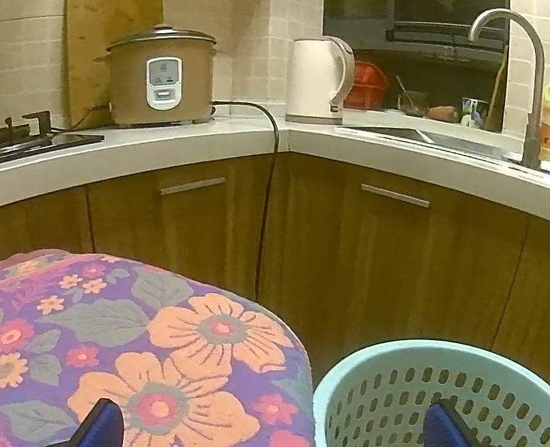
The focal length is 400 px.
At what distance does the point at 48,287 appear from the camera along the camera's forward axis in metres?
0.367

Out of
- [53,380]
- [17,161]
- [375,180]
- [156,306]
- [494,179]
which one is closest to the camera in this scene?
[53,380]

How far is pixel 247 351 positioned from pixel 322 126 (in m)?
0.756

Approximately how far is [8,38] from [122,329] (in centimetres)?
100.8

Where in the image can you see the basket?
(457, 390)

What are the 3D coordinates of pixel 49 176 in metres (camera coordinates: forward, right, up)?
(0.517, -0.325, 0.081)

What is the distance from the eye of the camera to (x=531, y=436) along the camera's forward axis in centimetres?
30.8

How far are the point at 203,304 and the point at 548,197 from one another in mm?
522

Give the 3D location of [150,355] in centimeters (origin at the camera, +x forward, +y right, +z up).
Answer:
(27.3, -9.2, -9.4)

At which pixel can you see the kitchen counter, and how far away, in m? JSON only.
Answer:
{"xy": [173, 146], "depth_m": 0.665}

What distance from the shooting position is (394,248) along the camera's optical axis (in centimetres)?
74.5

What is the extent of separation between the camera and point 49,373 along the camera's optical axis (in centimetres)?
24.7

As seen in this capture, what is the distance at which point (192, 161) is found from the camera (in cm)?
69.9

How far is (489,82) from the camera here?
3.492 feet

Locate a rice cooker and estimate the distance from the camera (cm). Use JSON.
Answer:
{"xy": [161, 78], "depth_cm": 84.8}

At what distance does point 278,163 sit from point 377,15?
34.75 inches

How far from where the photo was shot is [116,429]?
9.6cm

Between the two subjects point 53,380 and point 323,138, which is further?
point 323,138

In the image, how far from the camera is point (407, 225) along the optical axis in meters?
0.716

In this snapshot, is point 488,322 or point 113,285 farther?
point 488,322
